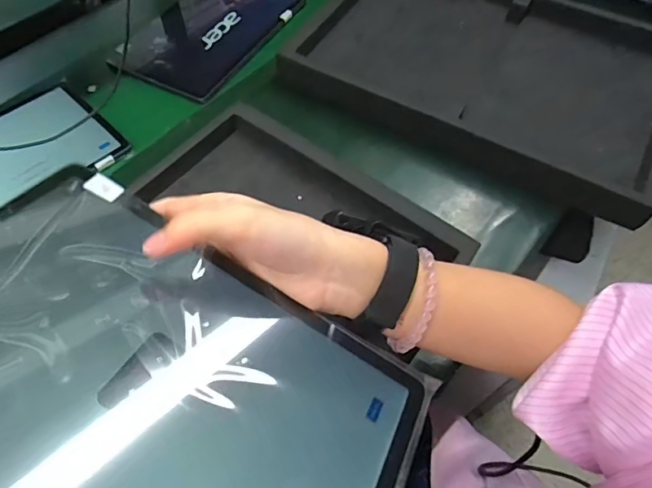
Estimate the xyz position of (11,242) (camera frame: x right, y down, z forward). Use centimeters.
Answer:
(-16.6, -0.1, 23.9)

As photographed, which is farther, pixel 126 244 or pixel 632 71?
pixel 632 71

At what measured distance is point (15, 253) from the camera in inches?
9.28

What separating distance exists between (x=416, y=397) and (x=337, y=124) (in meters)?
0.349

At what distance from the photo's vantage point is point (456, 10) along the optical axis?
61.2cm

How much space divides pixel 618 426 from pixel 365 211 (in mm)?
249

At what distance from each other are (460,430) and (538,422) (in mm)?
300

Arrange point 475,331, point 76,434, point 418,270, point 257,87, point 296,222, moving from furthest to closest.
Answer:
point 257,87, point 475,331, point 418,270, point 296,222, point 76,434

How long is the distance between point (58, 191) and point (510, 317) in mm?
297

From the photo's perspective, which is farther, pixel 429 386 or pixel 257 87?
pixel 257 87

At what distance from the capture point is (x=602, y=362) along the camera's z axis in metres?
0.284

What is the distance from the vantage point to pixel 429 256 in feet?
0.988

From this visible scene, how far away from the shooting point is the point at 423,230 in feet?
1.398

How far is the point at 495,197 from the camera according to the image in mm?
506

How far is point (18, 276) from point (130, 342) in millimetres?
67

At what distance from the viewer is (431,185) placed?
1.664 feet

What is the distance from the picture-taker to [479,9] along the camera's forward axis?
0.609 meters

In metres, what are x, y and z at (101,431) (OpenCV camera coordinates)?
(-0.098, 0.082, 0.203)

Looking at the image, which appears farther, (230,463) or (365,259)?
(365,259)

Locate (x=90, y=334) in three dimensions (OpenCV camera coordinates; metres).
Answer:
(-0.115, 0.044, 0.224)

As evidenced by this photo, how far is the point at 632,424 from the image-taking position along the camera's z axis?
27.1cm

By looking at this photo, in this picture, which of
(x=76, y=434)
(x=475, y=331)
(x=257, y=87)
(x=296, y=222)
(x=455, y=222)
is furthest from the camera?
(x=257, y=87)
